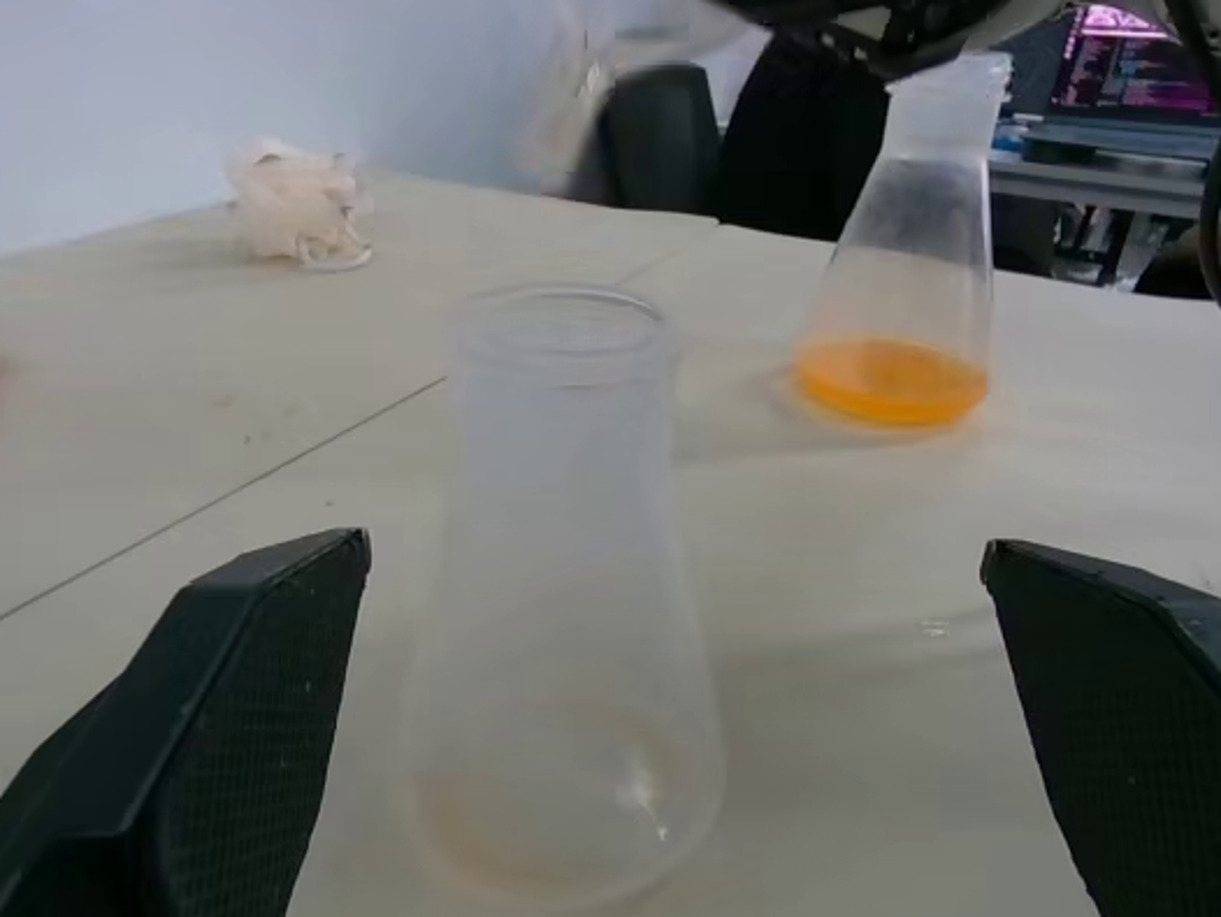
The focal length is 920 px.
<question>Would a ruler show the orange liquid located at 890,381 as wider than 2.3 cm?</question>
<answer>Yes</answer>
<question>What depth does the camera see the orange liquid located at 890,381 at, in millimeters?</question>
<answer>Approx. 434 mm</answer>
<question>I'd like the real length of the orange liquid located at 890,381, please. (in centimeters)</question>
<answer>Approx. 9.0 cm</answer>
